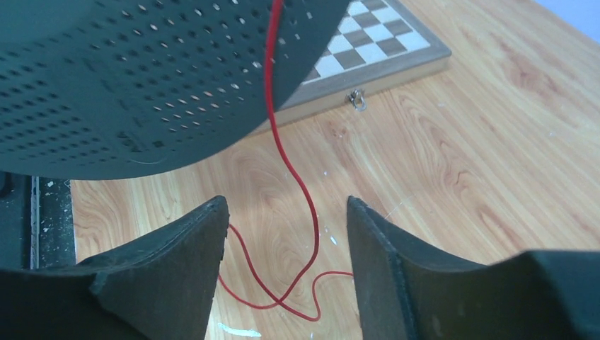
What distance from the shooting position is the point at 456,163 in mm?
320

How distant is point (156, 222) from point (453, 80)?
1.260 feet

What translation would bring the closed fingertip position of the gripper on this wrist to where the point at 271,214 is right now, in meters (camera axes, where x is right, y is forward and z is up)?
(-0.018, 0.135, -0.026)

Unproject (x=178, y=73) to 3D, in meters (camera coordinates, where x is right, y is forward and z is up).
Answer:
(-0.034, 0.088, 0.028)

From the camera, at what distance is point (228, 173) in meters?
0.306

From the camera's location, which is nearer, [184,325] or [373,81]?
[184,325]

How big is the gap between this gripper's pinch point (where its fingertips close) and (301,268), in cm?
12.9

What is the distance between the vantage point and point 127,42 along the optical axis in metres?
0.080

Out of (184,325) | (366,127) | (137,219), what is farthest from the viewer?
(366,127)

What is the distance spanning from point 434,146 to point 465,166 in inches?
1.47

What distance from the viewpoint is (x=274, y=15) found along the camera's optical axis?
0.078 m

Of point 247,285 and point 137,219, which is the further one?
point 137,219

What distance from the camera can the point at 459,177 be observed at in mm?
312

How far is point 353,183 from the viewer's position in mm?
305

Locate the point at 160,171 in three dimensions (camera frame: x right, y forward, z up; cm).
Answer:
(-5.3, 11.8, -0.1)

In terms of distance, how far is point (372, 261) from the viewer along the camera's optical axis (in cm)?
8.7

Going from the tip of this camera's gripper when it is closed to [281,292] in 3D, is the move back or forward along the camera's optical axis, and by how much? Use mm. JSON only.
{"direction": "forward", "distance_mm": 99}

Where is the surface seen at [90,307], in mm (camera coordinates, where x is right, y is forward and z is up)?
(-37, 54, -25)

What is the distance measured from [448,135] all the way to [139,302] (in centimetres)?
34.9

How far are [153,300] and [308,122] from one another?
0.289 meters

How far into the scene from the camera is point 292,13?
0.078 meters

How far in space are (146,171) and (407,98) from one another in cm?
32.9

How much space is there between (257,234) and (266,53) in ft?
0.699

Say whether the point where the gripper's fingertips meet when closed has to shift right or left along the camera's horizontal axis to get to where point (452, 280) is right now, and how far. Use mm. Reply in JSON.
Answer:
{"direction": "right", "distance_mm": 28}

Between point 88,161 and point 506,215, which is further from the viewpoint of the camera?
point 506,215

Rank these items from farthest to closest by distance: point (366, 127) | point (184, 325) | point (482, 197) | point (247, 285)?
point (366, 127), point (482, 197), point (247, 285), point (184, 325)

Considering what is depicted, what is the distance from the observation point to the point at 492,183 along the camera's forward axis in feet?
1.014
